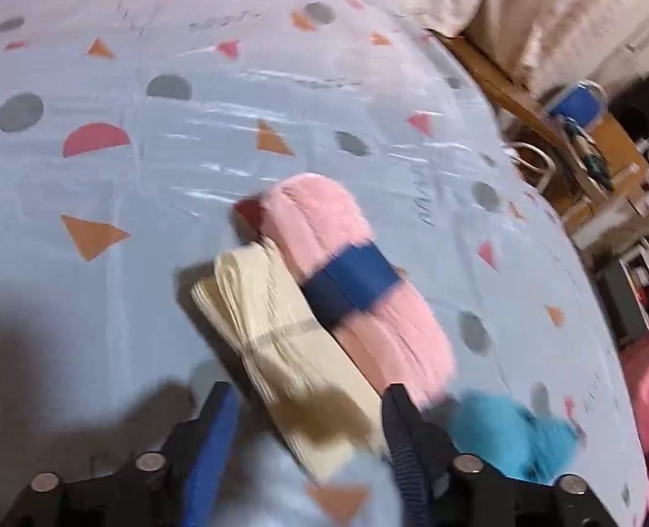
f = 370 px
- lens-to-folded cream cloth located at (286, 337) distance: 14.5 centimeters
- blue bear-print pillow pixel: not in the image
- distance camera to the point at (187, 476): 6.8 centimeters
